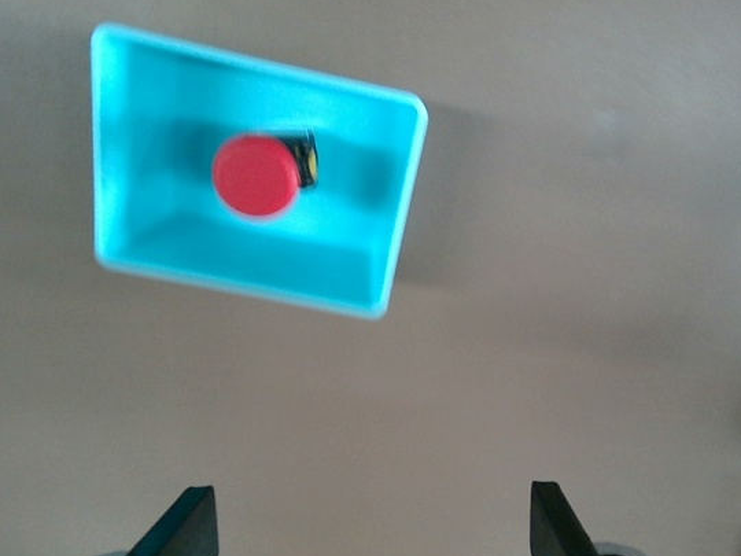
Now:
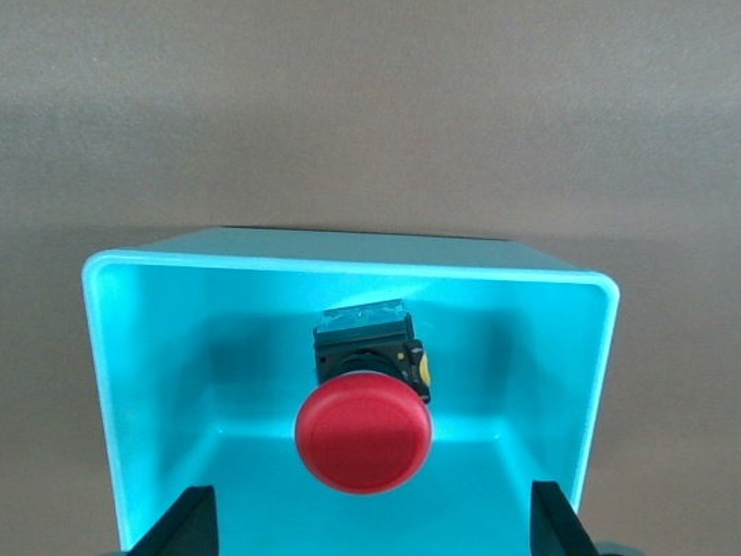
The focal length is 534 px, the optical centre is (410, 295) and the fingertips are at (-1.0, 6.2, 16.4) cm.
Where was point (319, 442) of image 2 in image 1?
[225, 176]
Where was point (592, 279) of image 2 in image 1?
[412, 101]
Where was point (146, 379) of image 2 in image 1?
[125, 130]
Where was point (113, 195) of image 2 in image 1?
[117, 13]
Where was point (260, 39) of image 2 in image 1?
out of view
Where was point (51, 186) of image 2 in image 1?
out of view
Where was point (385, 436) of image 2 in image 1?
[267, 181]
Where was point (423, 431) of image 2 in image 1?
[292, 185]
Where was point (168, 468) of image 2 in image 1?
[133, 206]
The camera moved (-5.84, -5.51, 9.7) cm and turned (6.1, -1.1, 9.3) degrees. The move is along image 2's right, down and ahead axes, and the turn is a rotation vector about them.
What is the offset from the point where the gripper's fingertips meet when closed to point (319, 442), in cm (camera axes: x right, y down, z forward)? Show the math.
Match in image 1: (225, 176)
Lens distortion: small
Corrected for the turn = (225, 176) rotated by (-6.1, 1.1, -9.3) degrees = (227, 265)
Disparity in y = 265 - 442 = -177 px
Pixels from centre = 265 - 295 = -30 px
Depth = (focal length · move down - pixels from centre · move ahead) / disparity = (534 · (-5.51) - (-30) · 9.7) / (-177) = (-2942.34 - (-291)) / (-177) = -2651.34 / (-177) = 15.0 cm
Right of the camera = (x - centre x) · depth / focal length = (319 - 410) · 15.0 / 534 = -2.6 cm
Down from the camera = (y - centre y) · depth / focal length = (442 - 295) · 15.0 / 534 = 4.1 cm
Offset = (right, down, depth) - fingertips = (-2.6, 4.1, 15.0) - (-1.0, 6.2, 16.4) = (-1.6, -2.1, -1.4) cm
Is that point where the fingertips would close? no
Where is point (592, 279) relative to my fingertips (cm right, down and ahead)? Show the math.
Match in image 1: (412, 101)
Lens distortion: small
Corrected for the turn = (412, 101) rotated by (-6.1, 1.1, -9.3) degrees = (396, 164)
Disparity in x = 396 - 592 = -196 px
Pixels from centre = 396 - 410 = -14 px
Depth = (focal length · move right - pixels from centre · move ahead) / disparity = (534 · (-5.84) - (-14) · 9.7) / (-196) = (-3118.56 - (-135.8)) / (-196) = -2982.76 / (-196) = 15.2 cm
Right of the camera = (x - centre x) · depth / focal length = (592 - 410) · 15.2 / 534 = 5.2 cm
Down from the camera = (y - centre y) · depth / focal length = (279 - 295) · 15.2 / 534 = -0.5 cm
Offset = (right, down, depth) - fingertips = (5.2, -0.5, 15.2) - (-1.0, 6.2, 16.4) = (6.2, -6.7, -1.2) cm
Is that point where the fingertips would close? no
